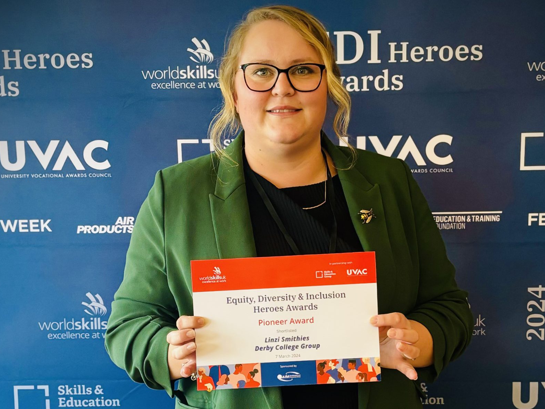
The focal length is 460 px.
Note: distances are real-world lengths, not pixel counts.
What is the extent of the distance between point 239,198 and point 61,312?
4.22 feet

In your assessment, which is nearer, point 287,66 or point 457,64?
point 287,66

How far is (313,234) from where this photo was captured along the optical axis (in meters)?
1.17

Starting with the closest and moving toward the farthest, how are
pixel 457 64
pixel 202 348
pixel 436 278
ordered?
1. pixel 202 348
2. pixel 436 278
3. pixel 457 64

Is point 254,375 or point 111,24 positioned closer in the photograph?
point 254,375

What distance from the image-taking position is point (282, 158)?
1.23 meters

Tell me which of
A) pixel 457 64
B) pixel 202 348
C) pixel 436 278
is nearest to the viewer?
pixel 202 348

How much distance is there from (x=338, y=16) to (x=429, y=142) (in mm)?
640

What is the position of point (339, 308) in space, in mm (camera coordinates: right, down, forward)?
(160, 245, 1079)

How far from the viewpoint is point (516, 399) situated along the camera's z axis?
1995mm

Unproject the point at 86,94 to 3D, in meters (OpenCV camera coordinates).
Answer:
(-0.78, -0.46, 1.94)

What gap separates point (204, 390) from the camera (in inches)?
45.5

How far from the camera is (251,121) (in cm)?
118

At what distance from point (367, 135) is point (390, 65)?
0.98 feet

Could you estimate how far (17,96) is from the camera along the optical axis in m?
1.96

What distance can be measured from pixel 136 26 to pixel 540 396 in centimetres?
236

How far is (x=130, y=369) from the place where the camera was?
122cm

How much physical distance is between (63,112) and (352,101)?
121 centimetres

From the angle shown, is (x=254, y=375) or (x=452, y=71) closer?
(x=254, y=375)

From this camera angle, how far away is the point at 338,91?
122 centimetres

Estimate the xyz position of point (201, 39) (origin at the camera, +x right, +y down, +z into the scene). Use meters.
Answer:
(-0.29, -0.68, 1.90)

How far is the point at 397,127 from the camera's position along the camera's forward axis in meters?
1.90

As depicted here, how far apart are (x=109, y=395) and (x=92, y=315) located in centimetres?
37
